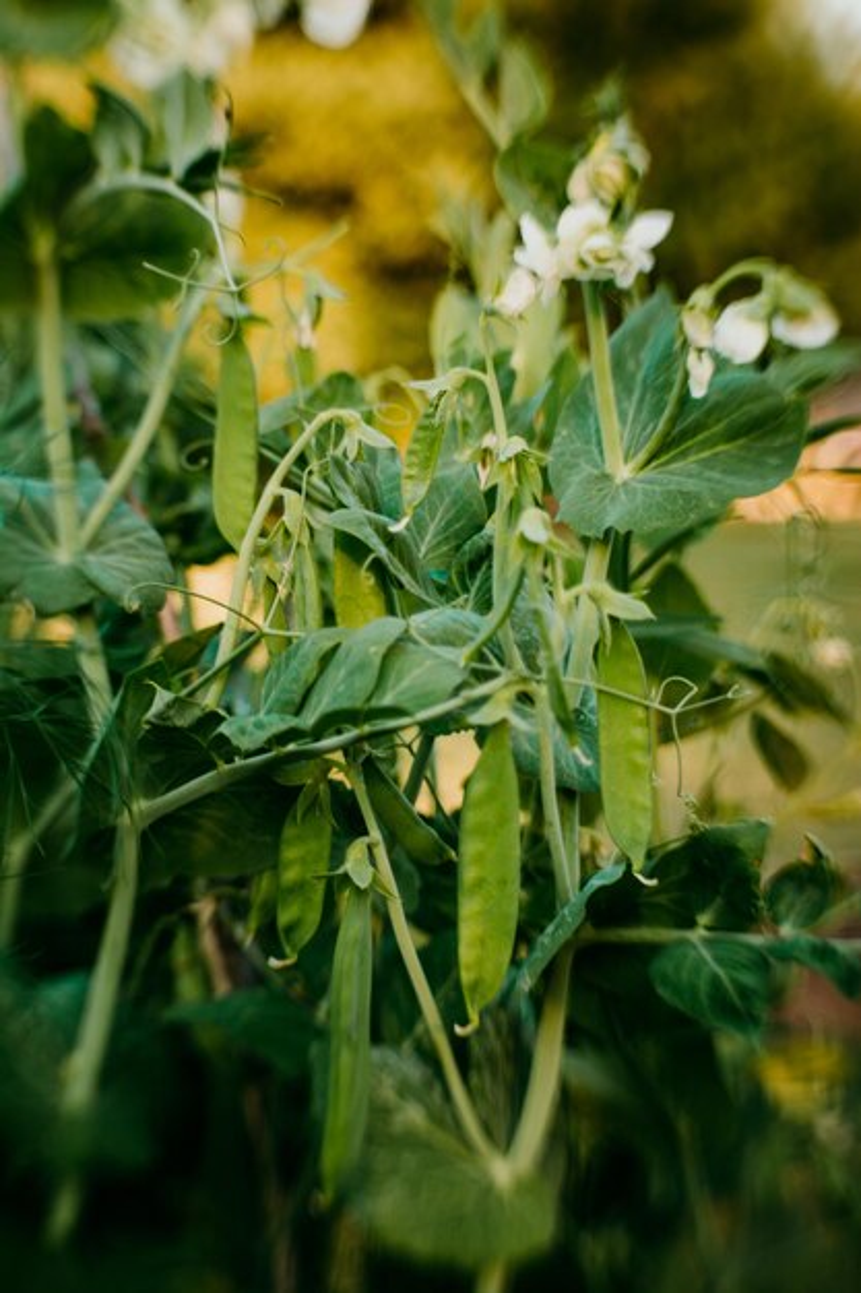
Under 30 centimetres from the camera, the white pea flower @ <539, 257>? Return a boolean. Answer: false
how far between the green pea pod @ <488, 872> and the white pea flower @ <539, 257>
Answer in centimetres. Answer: about 16.6 centimetres
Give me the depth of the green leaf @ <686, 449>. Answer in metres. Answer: about 0.529 metres
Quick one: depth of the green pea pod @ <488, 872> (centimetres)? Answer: about 45.1 centimetres
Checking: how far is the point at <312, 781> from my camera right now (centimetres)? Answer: about 47.2 centimetres
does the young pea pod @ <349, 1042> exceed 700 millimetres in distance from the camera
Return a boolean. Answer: false
